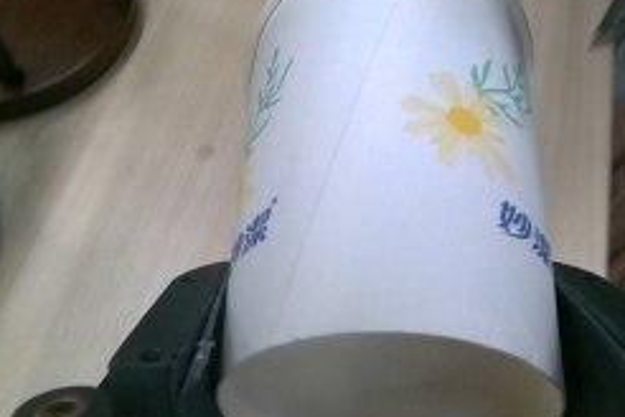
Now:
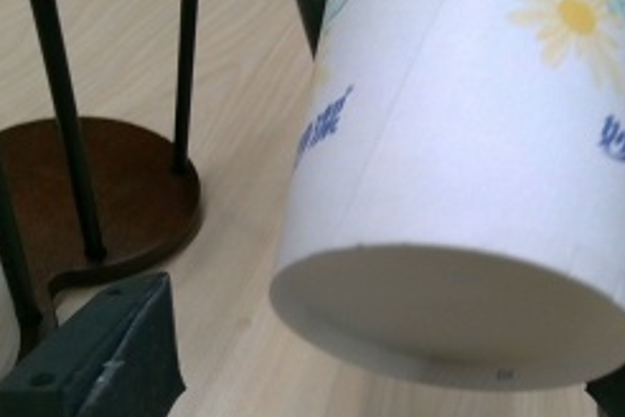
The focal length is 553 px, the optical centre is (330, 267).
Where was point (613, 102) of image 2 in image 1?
moved
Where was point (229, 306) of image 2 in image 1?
[186, 132]
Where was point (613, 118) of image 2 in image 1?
moved
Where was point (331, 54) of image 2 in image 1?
moved
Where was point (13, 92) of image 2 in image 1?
out of view
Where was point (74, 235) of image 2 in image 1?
out of view
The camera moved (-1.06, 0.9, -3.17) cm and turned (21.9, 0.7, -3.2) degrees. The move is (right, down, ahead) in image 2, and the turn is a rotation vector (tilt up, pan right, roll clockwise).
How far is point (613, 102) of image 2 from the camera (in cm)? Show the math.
Same point in image 1: it moved, so can't triangulate
Estimated depth ≈ 8.1 cm
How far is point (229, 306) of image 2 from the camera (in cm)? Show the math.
Same point in image 1: (186, 132)
Lens distortion: small
Corrected for the turn = (186, 132) rotated by (-21.9, -0.7, 3.2) degrees = (184, 338)
Disparity in x = 184 - 229 = -45 px
Pixels from centre = 184 - 330 = -146 px
Depth = (focal length × move right - pixels from centre × move ahead) / disparity = (553 × (-1.06) - (-146) × (-3.17)) / (-45) = (-586.18 - 462.82) / (-45) = -1049 / (-45) = 23.3 cm
